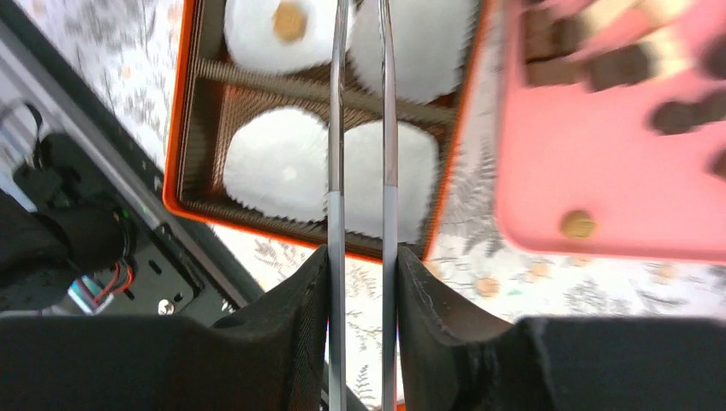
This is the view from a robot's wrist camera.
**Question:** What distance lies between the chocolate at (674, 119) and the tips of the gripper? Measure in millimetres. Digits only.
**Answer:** 255

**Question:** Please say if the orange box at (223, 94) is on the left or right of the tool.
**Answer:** left

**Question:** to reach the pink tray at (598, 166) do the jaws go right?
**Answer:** yes

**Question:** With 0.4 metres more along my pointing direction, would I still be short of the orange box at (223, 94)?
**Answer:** no

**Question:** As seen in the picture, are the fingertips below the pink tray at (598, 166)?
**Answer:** yes

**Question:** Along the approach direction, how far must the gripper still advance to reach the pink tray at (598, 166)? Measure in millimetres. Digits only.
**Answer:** 122

